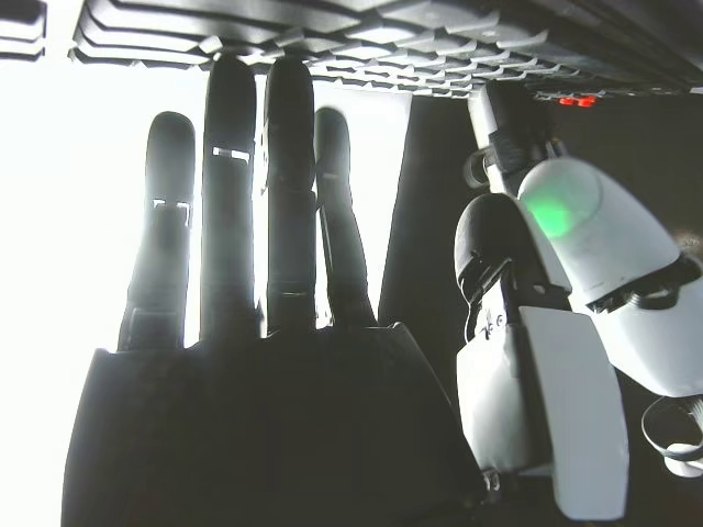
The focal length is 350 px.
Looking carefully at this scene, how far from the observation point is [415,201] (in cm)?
49.7

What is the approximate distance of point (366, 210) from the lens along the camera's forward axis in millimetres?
473

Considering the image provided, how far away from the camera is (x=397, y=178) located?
48.1cm
